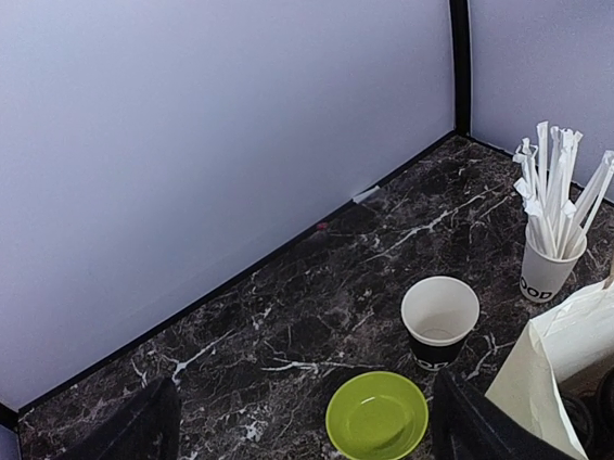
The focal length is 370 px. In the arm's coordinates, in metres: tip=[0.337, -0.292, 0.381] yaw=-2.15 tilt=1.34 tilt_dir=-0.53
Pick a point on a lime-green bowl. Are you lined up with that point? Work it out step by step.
Lime-green bowl: at (376, 414)
Going straight down, the gripper lands: below the image
Error right in the image ≈ 0.016 m
Error up in the image ≈ 0.114 m
Image right, in the arm's axes = (cos(yaw), sin(yaw)) = (cos(-2.15), sin(-2.15)) = (-0.547, -0.837)
Image up, in the arm's axes = (-sin(yaw), cos(yaw)) = (0.837, -0.547)
Move = error right × image right + error up × image up = 0.016 × (-0.547, -0.837) + 0.114 × (0.837, -0.547) = (0.087, -0.076) m
New position = tip + move = (0.337, -0.292) + (0.087, -0.076) = (0.424, -0.368) m
Length of the move = √(0.087² + (-0.076)²) = 0.116 m
Lined up (within 0.02 m)? 0.116 ≥ 0.02, so no
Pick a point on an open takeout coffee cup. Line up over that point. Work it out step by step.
Open takeout coffee cup: at (438, 319)
Going straight down, the gripper lands: below the image
Error right in the image ≈ 0.107 m
Error up in the image ≈ 0.202 m
Image right, in the arm's axes = (cos(yaw), sin(yaw)) = (cos(-2.15), sin(-2.15)) = (-0.547, -0.837)
Image up, in the arm's axes = (-sin(yaw), cos(yaw)) = (0.837, -0.547)
Move = error right × image right + error up × image up = 0.107 × (-0.547, -0.837) + 0.202 × (0.837, -0.547) = (0.111, -0.200) m
New position = tip + move = (0.337, -0.292) + (0.111, -0.200) = (0.448, -0.492) m
Length of the move = √(0.111² + (-0.200)²) = 0.229 m
Lined up already (within 0.02 m)? 0.229 ≥ 0.02, so no
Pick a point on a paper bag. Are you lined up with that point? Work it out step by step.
Paper bag: at (583, 342)
Going straight down, the gripper lands: below the image
Error right in the image ≈ 0.203 m
Error up in the image ≈ 0.073 m
Image right, in the arm's axes = (cos(yaw), sin(yaw)) = (cos(-2.15), sin(-2.15)) = (-0.547, -0.837)
Image up, in the arm's axes = (-sin(yaw), cos(yaw)) = (0.837, -0.547)
Move = error right × image right + error up × image up = 0.203 × (-0.547, -0.837) + 0.073 × (0.837, -0.547) = (-0.050, -0.210) m
New position = tip + move = (0.337, -0.292) + (-0.050, -0.210) = (0.287, -0.502) m
Length of the move = √((-0.050)² + (-0.210)²) = 0.216 m
Lined up (within 0.02 m)? 0.216 ≥ 0.02, so no
